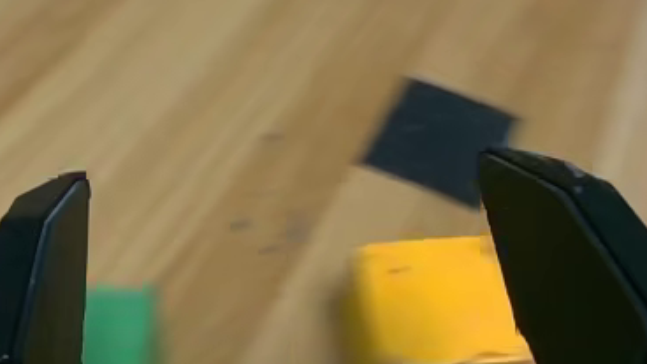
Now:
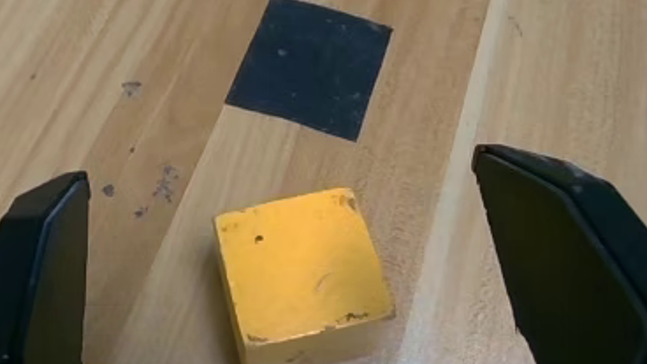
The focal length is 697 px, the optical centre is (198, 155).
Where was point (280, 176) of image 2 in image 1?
[410, 231]
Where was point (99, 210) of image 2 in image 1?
[231, 241]
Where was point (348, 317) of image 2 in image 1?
[484, 354]
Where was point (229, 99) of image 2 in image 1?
[362, 160]
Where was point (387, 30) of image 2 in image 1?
[517, 118]
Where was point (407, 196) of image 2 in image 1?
hidden
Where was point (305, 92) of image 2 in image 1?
[435, 163]
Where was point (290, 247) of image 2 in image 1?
[426, 285]
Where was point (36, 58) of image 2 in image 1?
[184, 104]
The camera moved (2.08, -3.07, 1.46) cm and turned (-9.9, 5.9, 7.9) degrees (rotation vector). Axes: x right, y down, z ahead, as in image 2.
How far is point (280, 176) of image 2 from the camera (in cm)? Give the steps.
Same point in image 1: (410, 231)
Lens distortion: small
Corrected for the turn = (410, 231) rotated by (9.9, -5.9, -7.9) degrees = (334, 86)
Disparity in y = 86 - 176 = -90 px
Pixels from centre = 86 - 155 = -69 px
Depth = (focal length * move down - pixels from centre * move ahead) / disparity = (697 * (-3.07) - (-69) * 1.46) / (-90) = (-2139.79 - (-100.74)) / (-90) = -2039.05 / (-90) = 22.7 cm
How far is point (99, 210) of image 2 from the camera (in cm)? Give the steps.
Same point in image 1: (231, 241)
Lens distortion: small
Corrected for the turn = (231, 241) rotated by (9.9, -5.9, -7.9) degrees = (162, 120)
Disparity in y = 120 - 210 = -90 px
Pixels from centre = 120 - 155 = -35 px
Depth = (focal length * move down - pixels from centre * move ahead) / disparity = (697 * (-3.07) - (-35) * 1.46) / (-90) = (-2139.79 - (-51.1)) / (-90) = -2088.69 / (-90) = 23.2 cm
